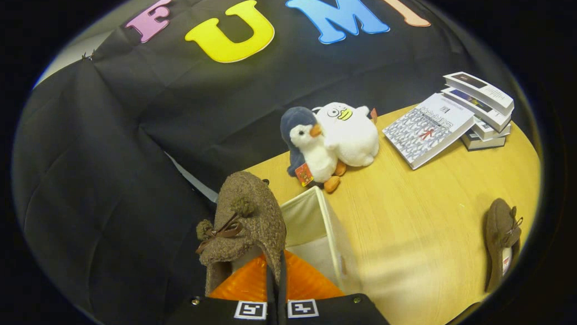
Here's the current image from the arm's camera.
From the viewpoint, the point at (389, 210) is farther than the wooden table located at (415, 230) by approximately 7 centimetres.
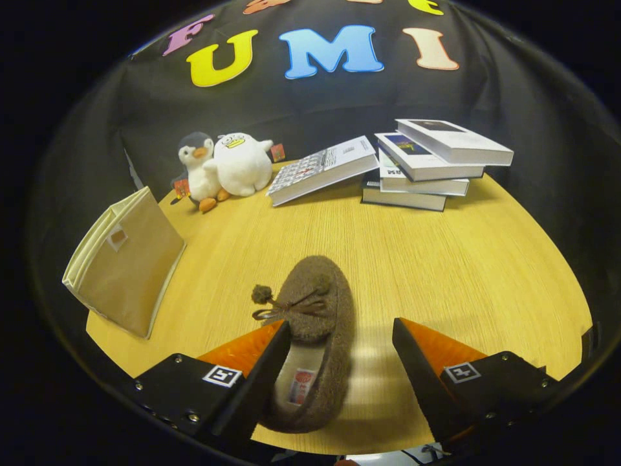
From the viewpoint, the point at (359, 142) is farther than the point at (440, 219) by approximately 15 centimetres.
